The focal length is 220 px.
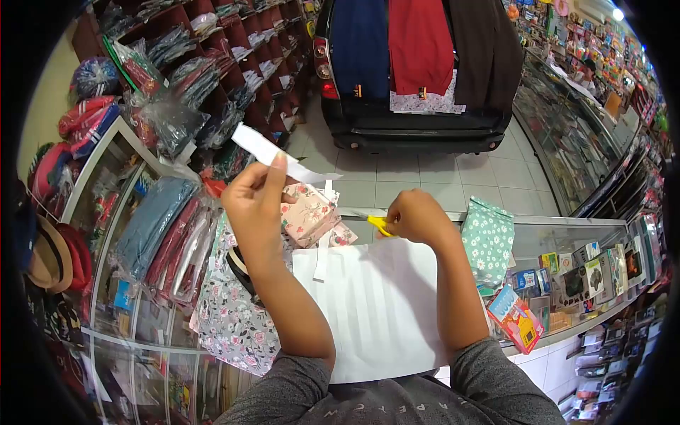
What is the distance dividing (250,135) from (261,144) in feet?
0.077

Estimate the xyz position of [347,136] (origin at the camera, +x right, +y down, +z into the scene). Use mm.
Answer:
(-6, -513, 1485)

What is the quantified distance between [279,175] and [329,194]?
36.3cm

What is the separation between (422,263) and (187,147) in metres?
1.095

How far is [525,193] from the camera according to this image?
5.394ft

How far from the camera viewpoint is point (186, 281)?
46.1cm

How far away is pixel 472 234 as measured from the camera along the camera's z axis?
0.415 meters

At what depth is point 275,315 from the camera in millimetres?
281

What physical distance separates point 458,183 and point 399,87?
1.080 metres

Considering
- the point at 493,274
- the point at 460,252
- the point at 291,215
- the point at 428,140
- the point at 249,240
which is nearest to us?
the point at 249,240

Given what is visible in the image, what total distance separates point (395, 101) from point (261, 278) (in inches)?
50.12

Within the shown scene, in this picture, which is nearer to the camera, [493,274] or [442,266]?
[442,266]

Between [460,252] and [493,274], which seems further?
[493,274]

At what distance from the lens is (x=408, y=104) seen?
120.6 centimetres

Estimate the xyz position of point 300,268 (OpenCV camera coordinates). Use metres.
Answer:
(-0.108, 0.135, 0.472)

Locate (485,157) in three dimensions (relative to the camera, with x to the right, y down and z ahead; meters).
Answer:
(1.380, -0.522, 1.831)

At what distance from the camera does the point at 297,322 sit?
0.288 m

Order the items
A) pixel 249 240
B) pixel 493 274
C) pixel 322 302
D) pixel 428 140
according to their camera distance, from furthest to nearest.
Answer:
pixel 428 140
pixel 322 302
pixel 493 274
pixel 249 240

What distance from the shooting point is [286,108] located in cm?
192.9

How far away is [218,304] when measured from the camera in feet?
1.489

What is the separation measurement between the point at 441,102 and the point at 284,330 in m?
1.401

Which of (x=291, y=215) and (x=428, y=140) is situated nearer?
(x=291, y=215)

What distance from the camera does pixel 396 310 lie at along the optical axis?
0.423 metres
